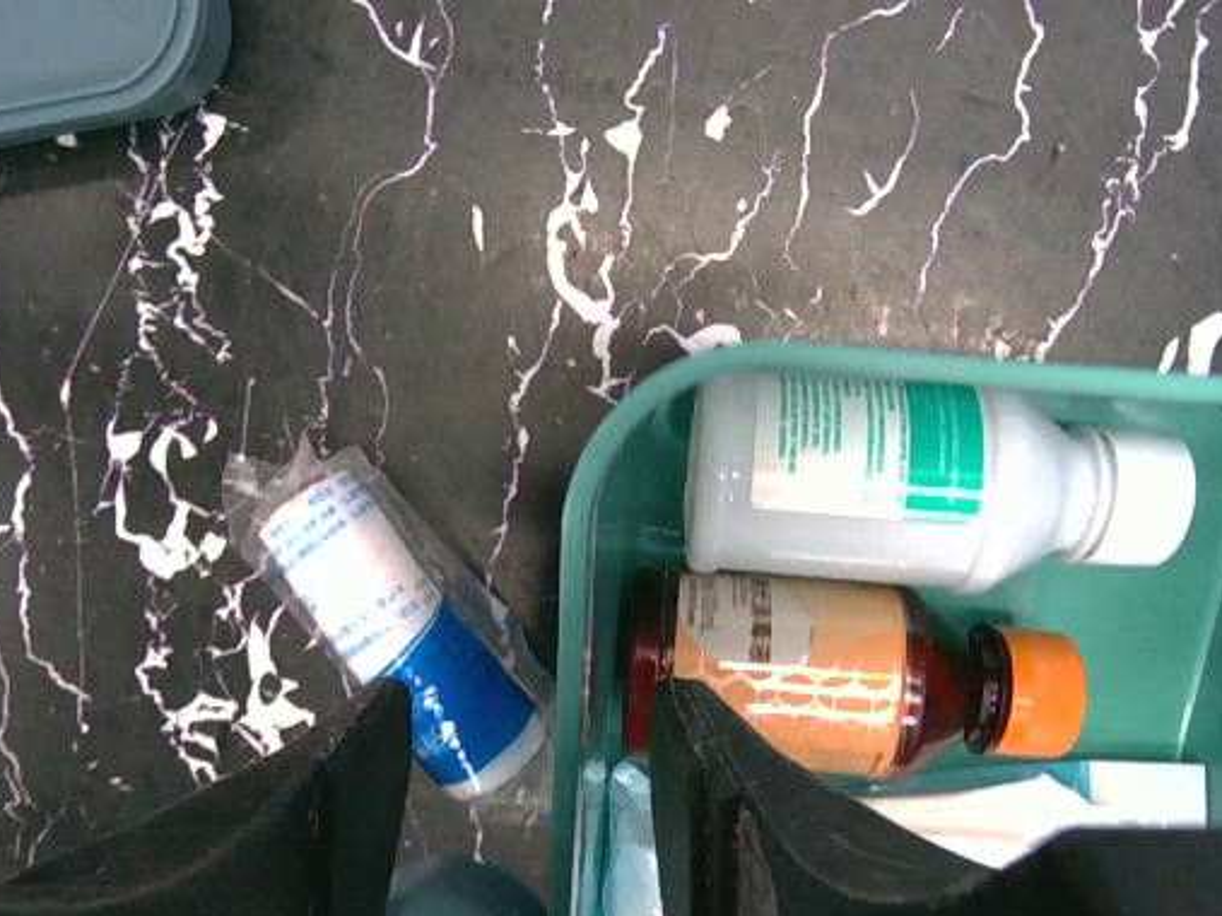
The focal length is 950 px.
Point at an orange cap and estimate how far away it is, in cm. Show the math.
Location: (1047, 709)
Edges: (1038, 755), (1045, 632)
Span in pixels = sqrt((1045 - 1038)**2 + (755 - 632)**2) = 123 px
Real span ~ 2.7 cm
Depth = focal length * real span / span in pixels = 950 * 2.7 / 123 = 20.9 cm
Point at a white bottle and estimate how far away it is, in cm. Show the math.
Location: (919, 483)
Edges: (687, 468), (1192, 506)
Span in pixels = sqrt((1192 - 687)**2 + (506 - 468)**2) = 506 px
Real span ~ 10.2 cm
Depth = focal length * real span / span in pixels = 950 * 10.2 / 506 = 19.2 cm
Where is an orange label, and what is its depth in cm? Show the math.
Location: (806, 656)
Edges: (673, 666), (901, 684)
Span in pixels = sqrt((901 - 673)**2 + (684 - 666)**2) = 229 px
Real span ~ 4.8 cm
Depth = focal length * real span / span in pixels = 950 * 4.8 / 229 = 19.9 cm
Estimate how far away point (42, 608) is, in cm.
25.9
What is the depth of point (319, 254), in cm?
22.7
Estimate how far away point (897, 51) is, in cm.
20.5
